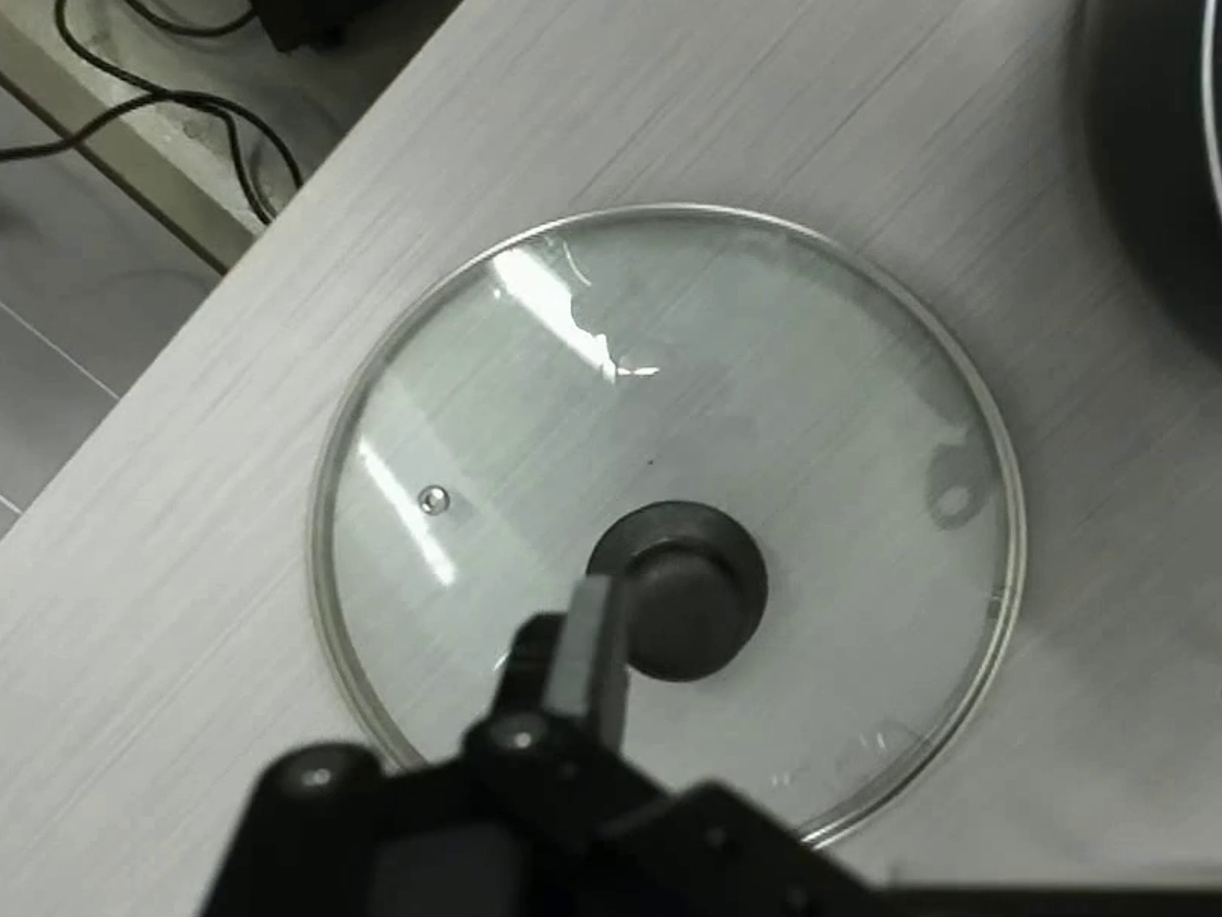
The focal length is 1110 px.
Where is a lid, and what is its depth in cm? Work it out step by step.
Position in the image: (670, 362)
Opposite edges: (331, 440), (1021, 573)
Span in the image = √((1021 - 331)² + (573 - 440)²) = 703 px
Actual span ≈ 25.0 cm
Distance = focal length × actual span / span in the image = 1110 × 25.0 / 703 = 39.5 cm
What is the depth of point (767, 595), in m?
0.409
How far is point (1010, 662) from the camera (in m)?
0.421
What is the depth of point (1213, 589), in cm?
41.4
